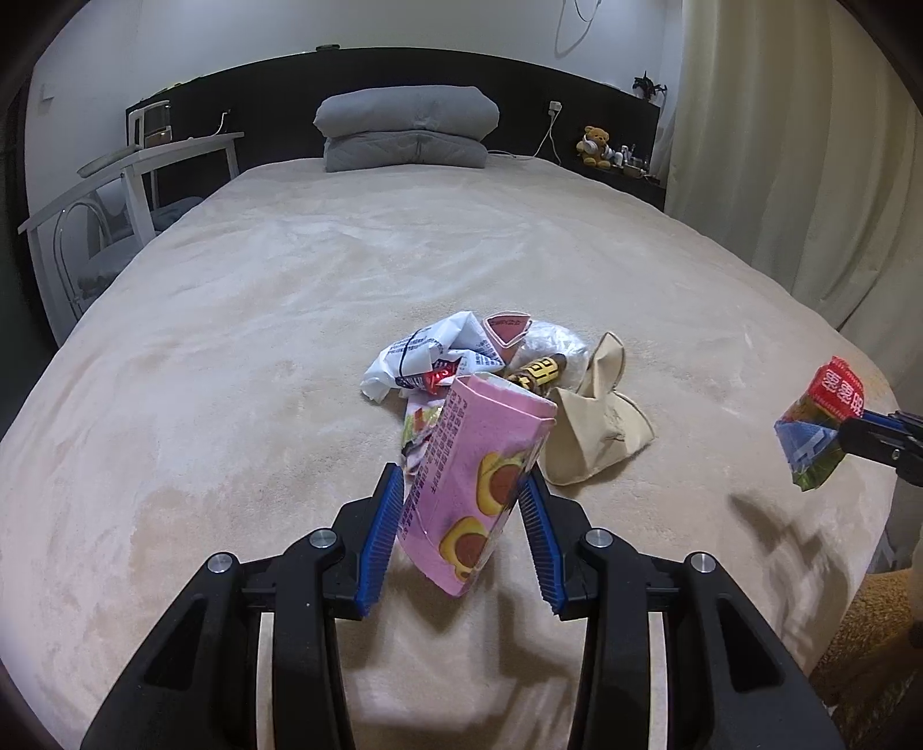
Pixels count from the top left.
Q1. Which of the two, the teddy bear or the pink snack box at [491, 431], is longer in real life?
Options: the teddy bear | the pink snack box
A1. the teddy bear

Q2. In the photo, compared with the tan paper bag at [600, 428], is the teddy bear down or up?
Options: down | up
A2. up

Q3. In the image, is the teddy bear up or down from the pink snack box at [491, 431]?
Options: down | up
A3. up

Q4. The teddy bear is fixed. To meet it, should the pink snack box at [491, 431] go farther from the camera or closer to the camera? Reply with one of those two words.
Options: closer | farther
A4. farther

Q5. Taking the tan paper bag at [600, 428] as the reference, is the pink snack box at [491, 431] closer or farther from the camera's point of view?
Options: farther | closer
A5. closer

